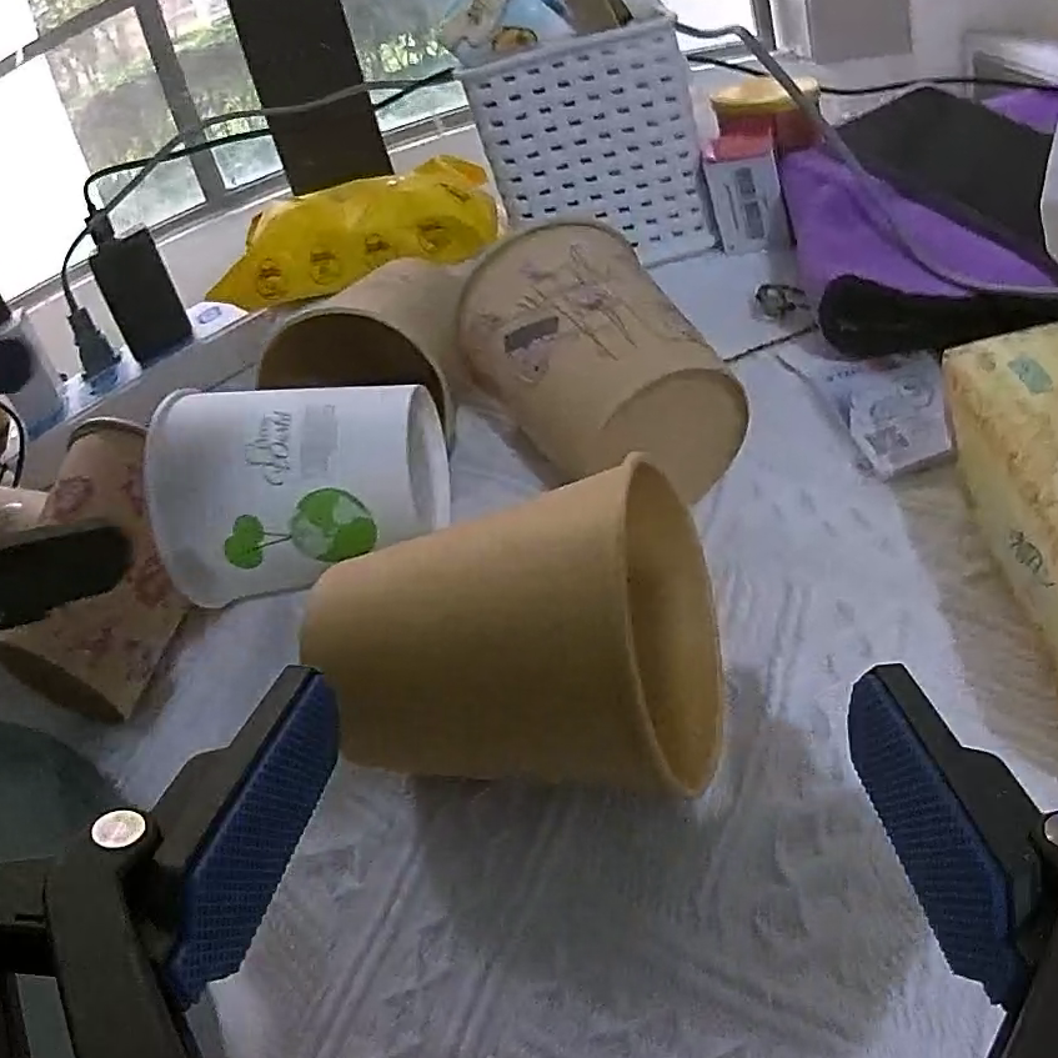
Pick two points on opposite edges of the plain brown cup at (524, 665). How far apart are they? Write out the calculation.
Actual size ≈ 5.5 cm
Edges: (471, 520), (569, 786)
Apparent size = √((569 − 471)² + (786 − 520)²) = 283 px
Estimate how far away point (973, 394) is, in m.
0.17
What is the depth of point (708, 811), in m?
0.15
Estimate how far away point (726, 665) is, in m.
0.18
